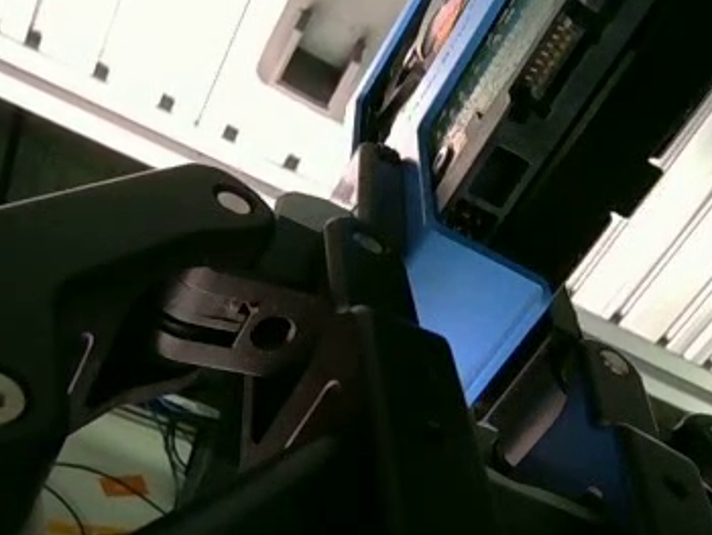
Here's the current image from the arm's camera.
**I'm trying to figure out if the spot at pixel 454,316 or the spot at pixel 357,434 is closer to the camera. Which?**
spot at pixel 357,434

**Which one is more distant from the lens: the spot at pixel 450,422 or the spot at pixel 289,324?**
spot at pixel 289,324

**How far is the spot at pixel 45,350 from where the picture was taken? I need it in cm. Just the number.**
7.8

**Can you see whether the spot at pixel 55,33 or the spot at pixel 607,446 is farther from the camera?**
spot at pixel 55,33

